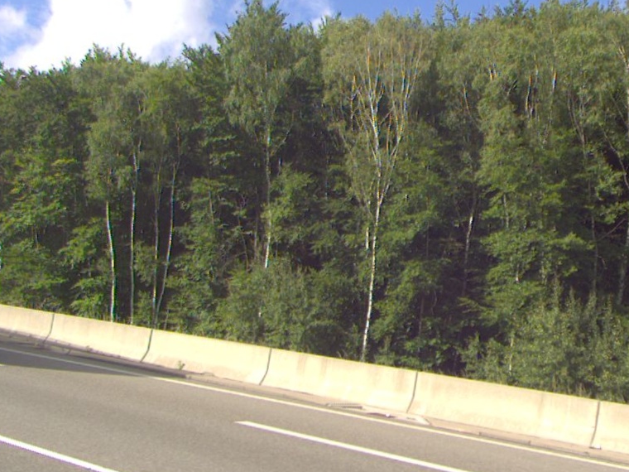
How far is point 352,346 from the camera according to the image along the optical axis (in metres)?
38.0

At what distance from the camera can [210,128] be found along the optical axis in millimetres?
45315

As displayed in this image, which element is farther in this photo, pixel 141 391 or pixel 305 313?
pixel 305 313

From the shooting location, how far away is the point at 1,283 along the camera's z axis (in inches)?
2250

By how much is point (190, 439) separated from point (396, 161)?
97.1ft

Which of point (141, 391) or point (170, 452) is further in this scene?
point (141, 391)

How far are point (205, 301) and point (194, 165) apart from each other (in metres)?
10.9

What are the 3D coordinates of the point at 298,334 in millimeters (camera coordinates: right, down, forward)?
(-695, 4303, 37397)

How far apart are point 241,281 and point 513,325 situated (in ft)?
46.1

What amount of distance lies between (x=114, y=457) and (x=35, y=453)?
69 centimetres

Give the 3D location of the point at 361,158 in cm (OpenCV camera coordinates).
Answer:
(217, -330, 3721)

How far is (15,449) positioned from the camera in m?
7.76

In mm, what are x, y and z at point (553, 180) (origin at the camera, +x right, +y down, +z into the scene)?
(9729, -2190, 32867)

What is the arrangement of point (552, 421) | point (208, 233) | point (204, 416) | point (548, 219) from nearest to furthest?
1. point (204, 416)
2. point (552, 421)
3. point (548, 219)
4. point (208, 233)

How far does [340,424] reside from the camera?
12543mm

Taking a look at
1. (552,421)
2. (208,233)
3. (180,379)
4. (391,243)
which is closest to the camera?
(552,421)

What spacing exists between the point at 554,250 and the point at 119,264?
30935 millimetres

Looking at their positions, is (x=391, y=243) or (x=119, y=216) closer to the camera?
(x=391, y=243)

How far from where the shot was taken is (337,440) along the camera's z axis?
10.7 metres

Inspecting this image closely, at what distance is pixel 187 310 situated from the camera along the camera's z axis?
49.5 metres

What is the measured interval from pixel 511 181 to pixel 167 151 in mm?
26201

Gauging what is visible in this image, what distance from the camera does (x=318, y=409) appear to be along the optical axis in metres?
14.4

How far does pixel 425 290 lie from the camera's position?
3755 centimetres
